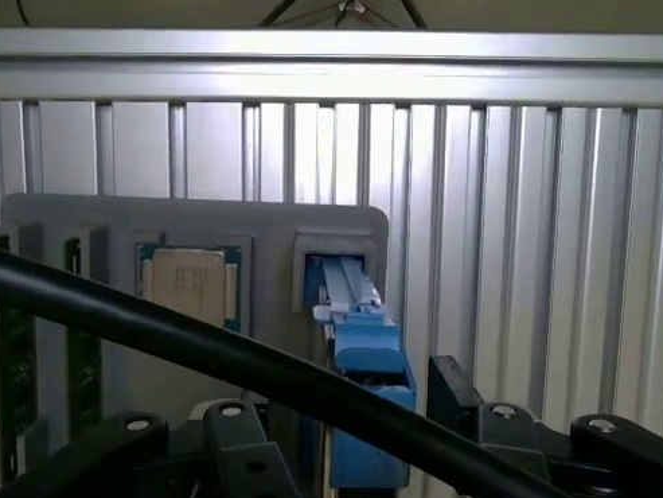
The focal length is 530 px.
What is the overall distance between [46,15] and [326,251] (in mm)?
1124

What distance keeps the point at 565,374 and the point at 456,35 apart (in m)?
0.195

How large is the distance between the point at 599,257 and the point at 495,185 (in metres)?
0.070

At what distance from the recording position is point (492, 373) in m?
0.299

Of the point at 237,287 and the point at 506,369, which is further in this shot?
the point at 506,369

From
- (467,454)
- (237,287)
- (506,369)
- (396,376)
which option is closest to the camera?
(467,454)

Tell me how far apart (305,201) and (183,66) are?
9.6cm

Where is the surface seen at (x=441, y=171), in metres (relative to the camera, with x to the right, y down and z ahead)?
(0.059, -0.041, 0.283)

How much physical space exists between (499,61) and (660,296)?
15.7 cm

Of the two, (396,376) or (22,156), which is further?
(22,156)

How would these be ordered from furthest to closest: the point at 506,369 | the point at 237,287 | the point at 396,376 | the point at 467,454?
the point at 506,369
the point at 237,287
the point at 396,376
the point at 467,454

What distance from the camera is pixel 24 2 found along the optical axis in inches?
41.83

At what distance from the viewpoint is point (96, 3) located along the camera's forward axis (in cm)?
106.6

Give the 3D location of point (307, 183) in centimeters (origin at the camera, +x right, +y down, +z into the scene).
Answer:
(-1.3, -3.5, 28.2)

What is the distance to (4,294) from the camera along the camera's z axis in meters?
0.064

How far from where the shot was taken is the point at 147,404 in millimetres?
291

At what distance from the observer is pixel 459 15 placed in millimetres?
1107

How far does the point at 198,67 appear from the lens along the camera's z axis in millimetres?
274

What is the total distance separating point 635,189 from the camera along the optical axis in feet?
0.943

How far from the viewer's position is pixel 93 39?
26.9cm

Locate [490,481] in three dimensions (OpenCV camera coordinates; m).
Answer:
(0.022, 0.033, 0.076)

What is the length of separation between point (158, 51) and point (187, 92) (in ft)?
0.084

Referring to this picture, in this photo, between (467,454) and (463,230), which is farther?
(463,230)
